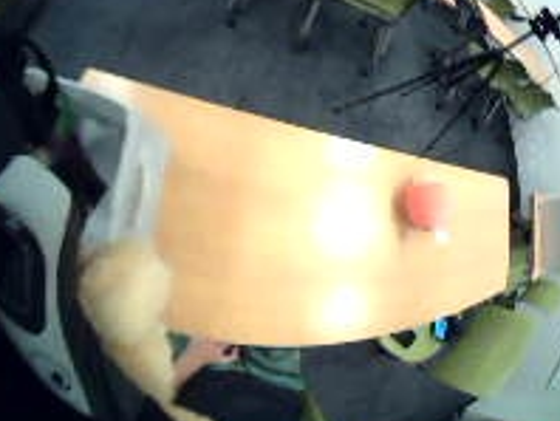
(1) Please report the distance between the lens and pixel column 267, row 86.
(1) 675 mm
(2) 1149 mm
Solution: (2) 1149 mm
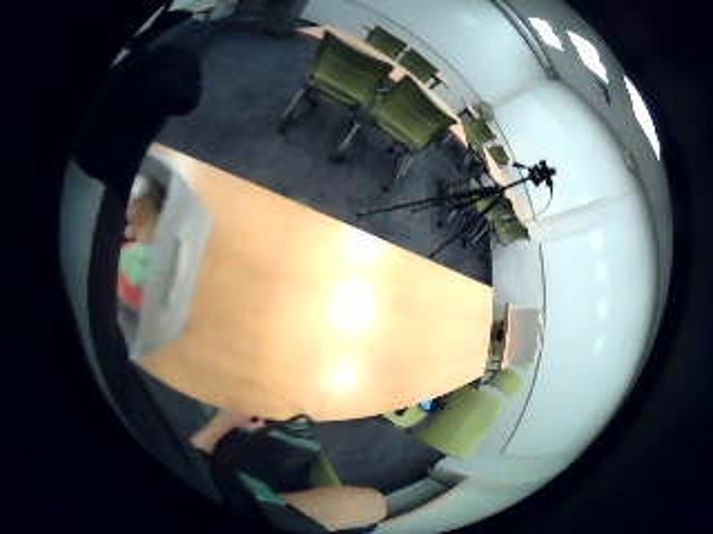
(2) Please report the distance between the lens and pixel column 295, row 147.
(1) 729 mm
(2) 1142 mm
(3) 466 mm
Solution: (2) 1142 mm
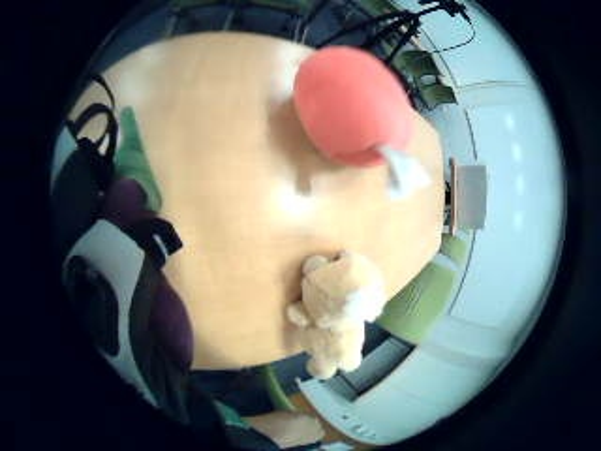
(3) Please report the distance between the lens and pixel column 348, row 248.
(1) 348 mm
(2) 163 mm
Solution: (2) 163 mm
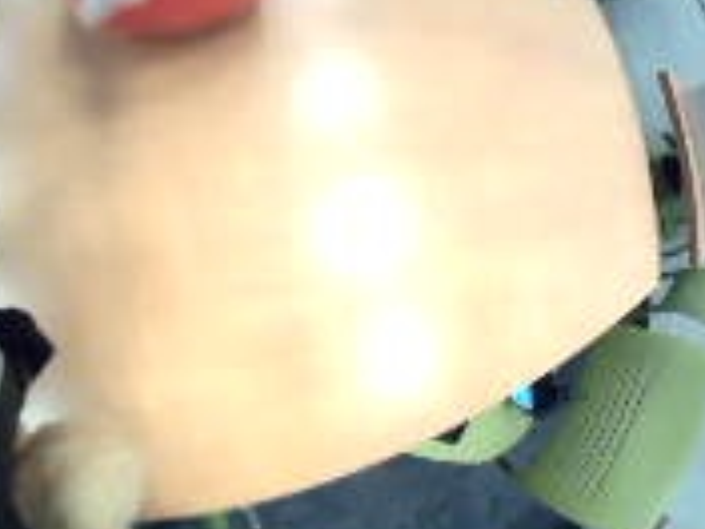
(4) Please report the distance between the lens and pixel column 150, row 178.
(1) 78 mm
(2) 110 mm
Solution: (2) 110 mm
